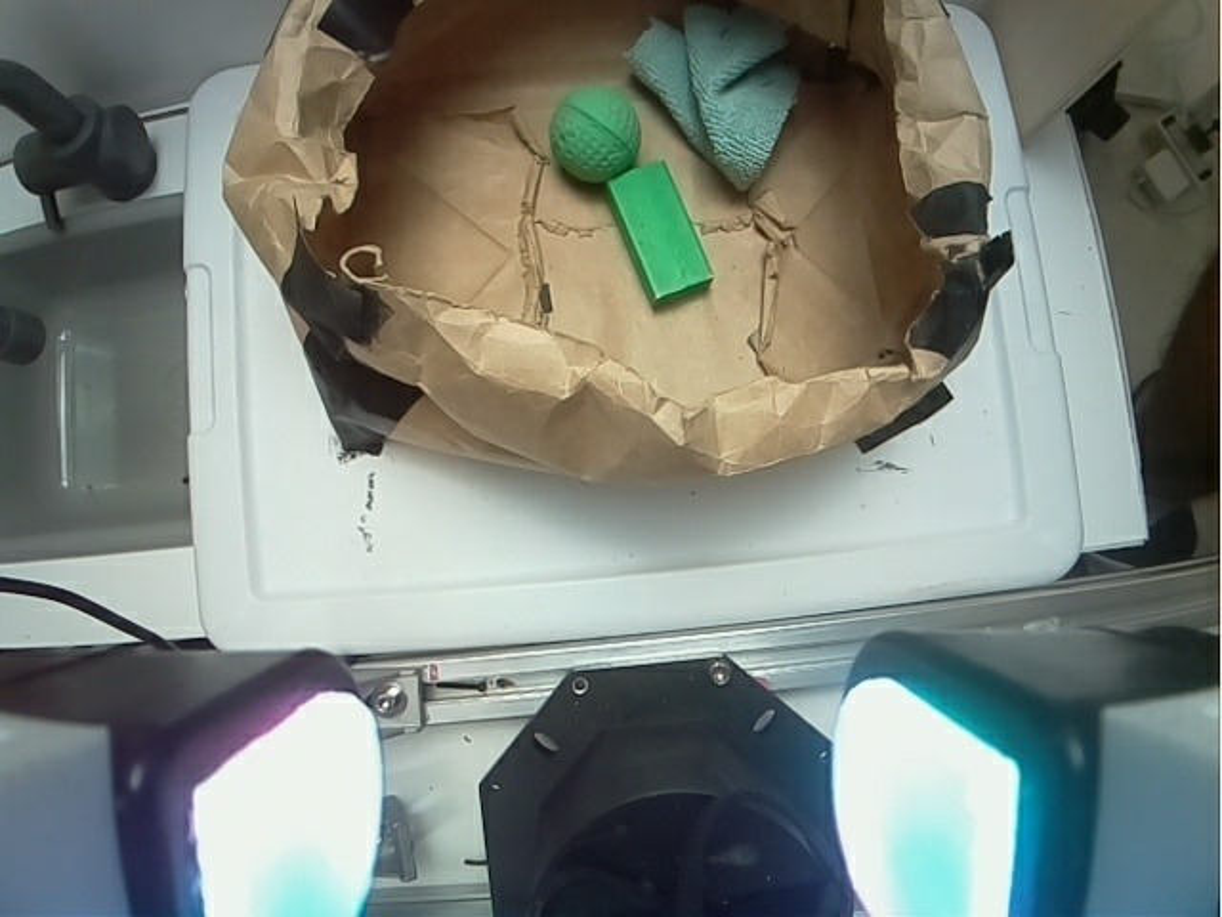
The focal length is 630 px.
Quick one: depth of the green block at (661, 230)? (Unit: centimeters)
30.2
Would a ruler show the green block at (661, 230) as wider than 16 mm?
yep
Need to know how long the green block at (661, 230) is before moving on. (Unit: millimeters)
68
